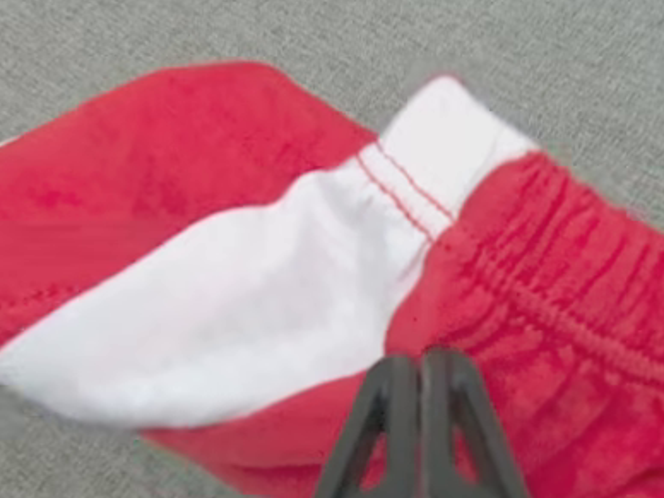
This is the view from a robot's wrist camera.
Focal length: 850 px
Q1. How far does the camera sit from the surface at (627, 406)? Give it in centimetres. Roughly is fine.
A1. Depth: 13 cm.

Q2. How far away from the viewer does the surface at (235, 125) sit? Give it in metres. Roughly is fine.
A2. 0.18 m, roughly.

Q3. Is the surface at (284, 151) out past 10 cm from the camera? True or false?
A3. True

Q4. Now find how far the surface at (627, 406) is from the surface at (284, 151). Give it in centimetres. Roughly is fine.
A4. 9 cm

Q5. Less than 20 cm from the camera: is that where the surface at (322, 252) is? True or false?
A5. True

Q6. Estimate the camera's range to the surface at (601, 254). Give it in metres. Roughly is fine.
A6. It's 0.13 m away.

